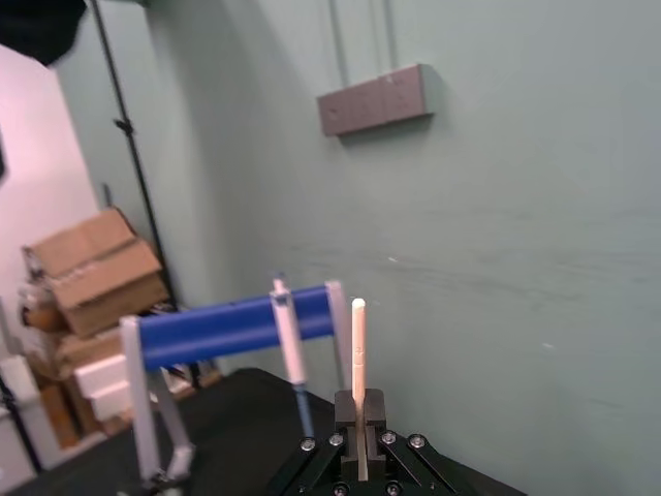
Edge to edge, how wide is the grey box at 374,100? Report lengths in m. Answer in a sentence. The grey box at 374,100 is approximately 0.090 m in width.
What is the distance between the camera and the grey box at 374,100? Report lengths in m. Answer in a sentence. The depth of the grey box at 374,100 is 0.784 m.
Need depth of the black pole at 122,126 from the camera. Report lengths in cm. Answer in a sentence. The distance between the lens and the black pole at 122,126 is 103.9 cm.
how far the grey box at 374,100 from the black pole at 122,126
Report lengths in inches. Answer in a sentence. The segment joining the grey box at 374,100 and the black pole at 122,126 has a length of 26.6 in.
